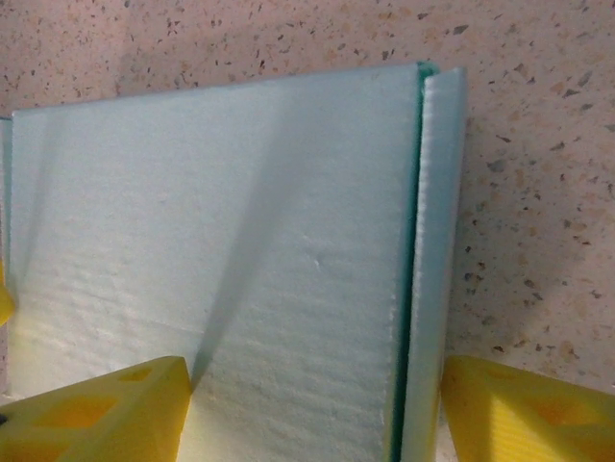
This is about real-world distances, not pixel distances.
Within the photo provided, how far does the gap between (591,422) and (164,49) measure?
17.5cm

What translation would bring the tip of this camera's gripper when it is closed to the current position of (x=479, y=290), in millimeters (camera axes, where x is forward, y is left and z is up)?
(13, -47, 19)

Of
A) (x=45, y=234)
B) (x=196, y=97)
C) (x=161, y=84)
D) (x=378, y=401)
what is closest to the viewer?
(x=378, y=401)

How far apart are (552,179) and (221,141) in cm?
8.5

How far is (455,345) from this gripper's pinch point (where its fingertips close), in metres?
0.045

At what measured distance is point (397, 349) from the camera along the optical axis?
72mm

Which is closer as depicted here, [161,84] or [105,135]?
[105,135]

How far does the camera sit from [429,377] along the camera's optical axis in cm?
7.1

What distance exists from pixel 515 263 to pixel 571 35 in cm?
5.9

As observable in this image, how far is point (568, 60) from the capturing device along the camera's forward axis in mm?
93

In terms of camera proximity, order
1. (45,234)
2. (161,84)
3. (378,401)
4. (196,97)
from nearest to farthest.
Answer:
(378,401) < (196,97) < (45,234) < (161,84)

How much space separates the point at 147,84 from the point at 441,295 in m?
0.147

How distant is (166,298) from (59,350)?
52mm

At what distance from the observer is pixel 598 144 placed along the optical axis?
0.092 meters

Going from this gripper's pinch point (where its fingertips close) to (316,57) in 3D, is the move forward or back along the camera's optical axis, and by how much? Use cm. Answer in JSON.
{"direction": "forward", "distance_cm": 3.0}

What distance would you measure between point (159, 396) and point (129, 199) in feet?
0.186

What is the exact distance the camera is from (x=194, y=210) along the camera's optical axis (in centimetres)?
9.6

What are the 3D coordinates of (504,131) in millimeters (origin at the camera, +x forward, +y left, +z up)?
(100, -53, 28)

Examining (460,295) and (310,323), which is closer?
(310,323)

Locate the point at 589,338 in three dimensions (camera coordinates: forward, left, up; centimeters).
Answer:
(9.6, -7.2, -2.7)

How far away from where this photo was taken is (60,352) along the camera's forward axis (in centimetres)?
12.1

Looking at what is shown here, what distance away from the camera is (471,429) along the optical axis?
0.078 meters

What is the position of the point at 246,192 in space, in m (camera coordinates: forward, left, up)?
(0.088, 0.015, 0.010)

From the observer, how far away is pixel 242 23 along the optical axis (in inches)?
5.28

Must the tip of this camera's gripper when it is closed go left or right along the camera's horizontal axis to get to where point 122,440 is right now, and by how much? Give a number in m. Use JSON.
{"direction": "left", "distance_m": 0.033}

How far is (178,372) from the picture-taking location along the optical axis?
88 mm

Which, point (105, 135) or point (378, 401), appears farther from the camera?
point (105, 135)
